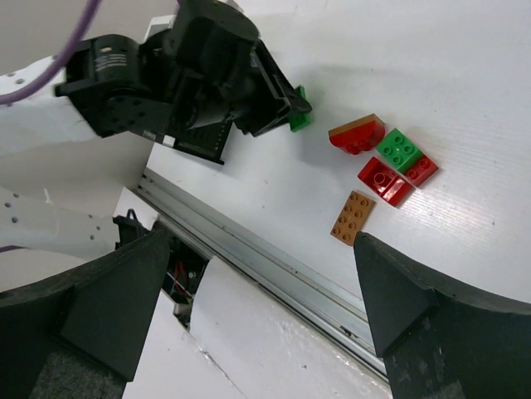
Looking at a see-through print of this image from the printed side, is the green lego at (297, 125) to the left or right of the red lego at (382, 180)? left
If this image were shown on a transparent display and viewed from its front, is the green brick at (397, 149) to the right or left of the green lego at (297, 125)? right
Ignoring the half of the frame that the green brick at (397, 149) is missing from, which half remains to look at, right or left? right
